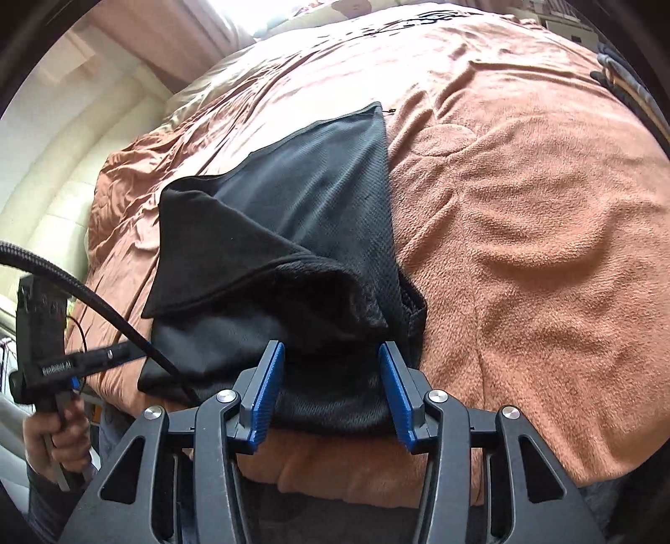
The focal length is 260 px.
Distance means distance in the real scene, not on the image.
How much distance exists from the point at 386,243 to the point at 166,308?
0.703ft

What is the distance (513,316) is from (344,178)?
16.0 cm

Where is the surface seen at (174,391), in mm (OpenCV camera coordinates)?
(-138, 91, 188)

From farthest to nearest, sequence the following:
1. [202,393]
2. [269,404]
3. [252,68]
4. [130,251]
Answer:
[252,68] > [130,251] > [202,393] > [269,404]

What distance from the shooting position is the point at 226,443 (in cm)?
6.1

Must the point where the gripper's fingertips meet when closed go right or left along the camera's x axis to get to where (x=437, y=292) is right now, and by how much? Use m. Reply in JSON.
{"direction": "right", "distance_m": 0.056}

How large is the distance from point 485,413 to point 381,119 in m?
0.27

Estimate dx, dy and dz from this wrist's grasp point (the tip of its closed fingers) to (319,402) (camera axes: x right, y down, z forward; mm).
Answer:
(-9, 27, 7)

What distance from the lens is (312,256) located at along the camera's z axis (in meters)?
0.16

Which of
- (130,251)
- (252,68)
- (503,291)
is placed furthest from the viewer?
(252,68)

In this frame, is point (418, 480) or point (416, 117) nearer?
point (418, 480)

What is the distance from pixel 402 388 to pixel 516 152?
0.20 m

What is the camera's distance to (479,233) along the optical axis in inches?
5.68

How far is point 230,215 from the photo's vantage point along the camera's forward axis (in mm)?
209

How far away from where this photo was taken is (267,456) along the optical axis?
140 mm

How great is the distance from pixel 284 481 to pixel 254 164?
338 millimetres

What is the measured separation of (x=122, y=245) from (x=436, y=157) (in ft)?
2.63

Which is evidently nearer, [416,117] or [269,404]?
[269,404]

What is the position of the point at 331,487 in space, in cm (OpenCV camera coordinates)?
(-0.2, 12.0, 12.6)

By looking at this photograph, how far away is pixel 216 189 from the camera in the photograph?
1.034 ft

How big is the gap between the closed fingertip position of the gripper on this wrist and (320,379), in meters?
0.02

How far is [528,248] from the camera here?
0.12 m

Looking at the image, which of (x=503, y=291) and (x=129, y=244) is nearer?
(x=503, y=291)

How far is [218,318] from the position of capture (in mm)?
193

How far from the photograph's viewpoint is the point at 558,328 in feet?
0.33

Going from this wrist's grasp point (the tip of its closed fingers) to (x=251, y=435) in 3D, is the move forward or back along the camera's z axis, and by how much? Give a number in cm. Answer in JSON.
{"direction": "back", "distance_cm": 6.1}

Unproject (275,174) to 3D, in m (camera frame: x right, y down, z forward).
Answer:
(-0.062, -0.119, 0.262)
